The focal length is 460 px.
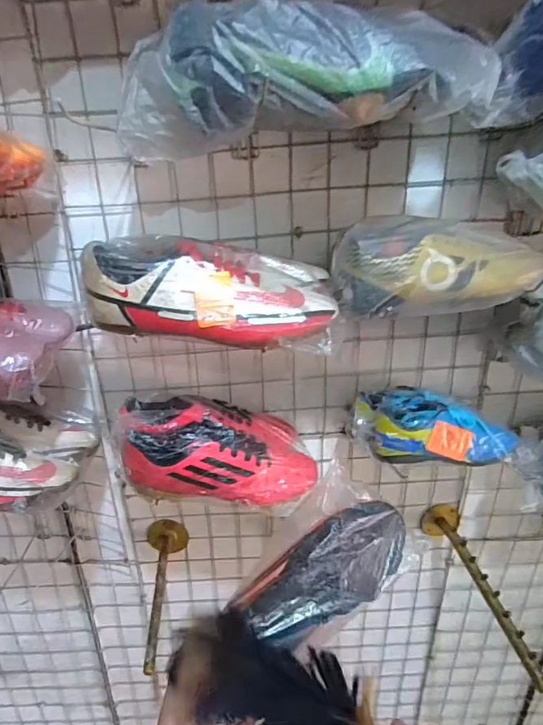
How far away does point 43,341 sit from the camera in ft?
1.692

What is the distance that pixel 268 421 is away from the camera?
645 mm

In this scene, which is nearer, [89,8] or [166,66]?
[166,66]

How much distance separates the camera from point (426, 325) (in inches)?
28.07

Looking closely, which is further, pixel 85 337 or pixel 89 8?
pixel 85 337

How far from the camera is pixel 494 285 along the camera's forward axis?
529 millimetres

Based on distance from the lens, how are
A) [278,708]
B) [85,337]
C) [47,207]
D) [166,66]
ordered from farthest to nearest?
1. [85,337]
2. [47,207]
3. [166,66]
4. [278,708]

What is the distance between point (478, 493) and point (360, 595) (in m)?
0.481

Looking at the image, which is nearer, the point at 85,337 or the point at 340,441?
the point at 85,337

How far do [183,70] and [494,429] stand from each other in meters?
0.548

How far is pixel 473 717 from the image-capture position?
103.2cm

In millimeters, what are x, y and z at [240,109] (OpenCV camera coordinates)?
(-32, -227, 456)

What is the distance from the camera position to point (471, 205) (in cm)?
66.6

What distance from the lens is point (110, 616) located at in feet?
2.789

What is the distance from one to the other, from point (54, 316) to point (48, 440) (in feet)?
0.551

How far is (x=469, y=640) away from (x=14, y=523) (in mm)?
948

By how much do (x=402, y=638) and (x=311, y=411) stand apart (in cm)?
57.8

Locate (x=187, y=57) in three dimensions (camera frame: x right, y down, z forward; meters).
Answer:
(-0.079, -0.270, 0.450)

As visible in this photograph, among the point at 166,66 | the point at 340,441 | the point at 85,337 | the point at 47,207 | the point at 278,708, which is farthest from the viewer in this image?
the point at 340,441

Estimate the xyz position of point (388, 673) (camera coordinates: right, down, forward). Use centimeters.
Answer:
(26.2, 70.2, 96.3)

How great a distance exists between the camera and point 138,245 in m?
0.549

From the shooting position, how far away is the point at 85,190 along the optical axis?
61.2 centimetres

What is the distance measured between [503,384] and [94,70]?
2.329ft
